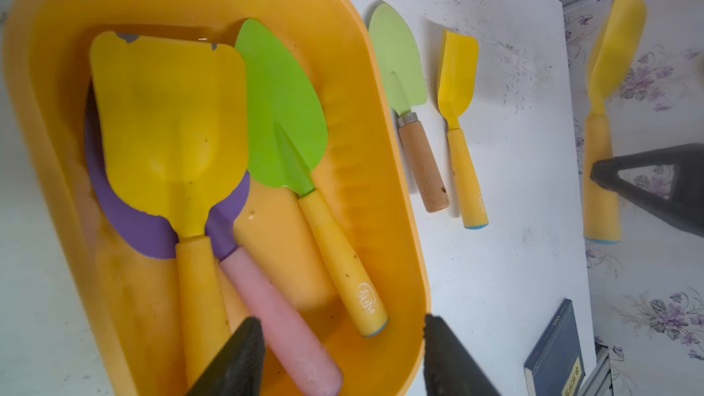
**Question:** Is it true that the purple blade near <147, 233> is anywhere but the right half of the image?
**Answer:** yes

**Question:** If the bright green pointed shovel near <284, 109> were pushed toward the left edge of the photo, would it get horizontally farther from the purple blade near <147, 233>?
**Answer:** no

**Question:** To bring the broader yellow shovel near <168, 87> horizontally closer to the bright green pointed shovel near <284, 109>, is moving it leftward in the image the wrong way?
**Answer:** yes

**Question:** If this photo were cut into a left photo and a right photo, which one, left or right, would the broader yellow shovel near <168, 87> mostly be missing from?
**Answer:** right

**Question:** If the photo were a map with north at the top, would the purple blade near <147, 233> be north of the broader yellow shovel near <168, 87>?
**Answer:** no

